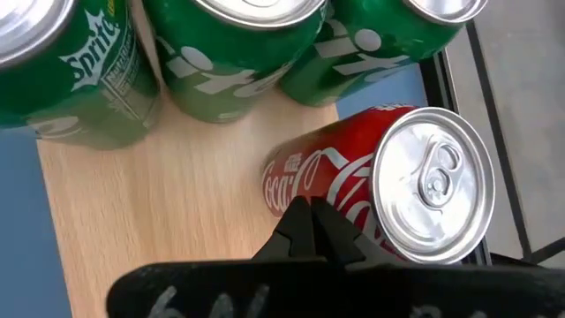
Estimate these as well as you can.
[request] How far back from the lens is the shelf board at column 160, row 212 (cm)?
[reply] I'd estimate 17.3 cm.
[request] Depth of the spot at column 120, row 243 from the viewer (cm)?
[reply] Roughly 16.5 cm from the viewpoint.
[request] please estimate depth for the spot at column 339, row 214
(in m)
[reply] Approximately 0.087 m.
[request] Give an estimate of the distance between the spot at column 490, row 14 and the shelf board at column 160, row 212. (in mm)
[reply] The distance is about 1969 mm.
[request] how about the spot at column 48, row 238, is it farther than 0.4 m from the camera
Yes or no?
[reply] No
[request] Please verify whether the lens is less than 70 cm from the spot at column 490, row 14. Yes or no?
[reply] No
